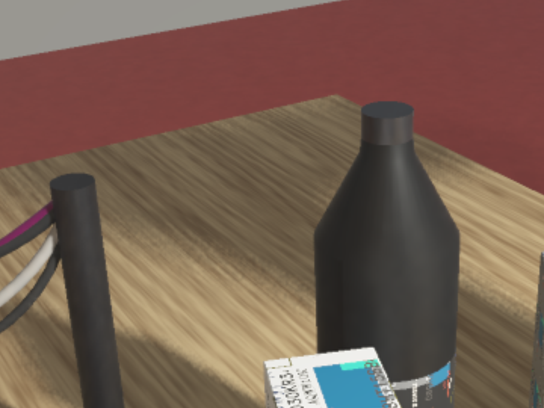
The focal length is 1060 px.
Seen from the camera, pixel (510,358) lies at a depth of 922 mm.
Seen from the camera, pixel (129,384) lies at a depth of 914 mm.
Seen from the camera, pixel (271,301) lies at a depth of 1036 mm.
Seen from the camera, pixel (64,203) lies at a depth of 684 mm.
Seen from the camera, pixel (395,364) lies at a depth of 621 mm.
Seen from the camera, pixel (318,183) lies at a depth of 1296 mm.
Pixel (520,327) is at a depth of 970 mm.
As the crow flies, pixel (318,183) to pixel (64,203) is 641 mm.
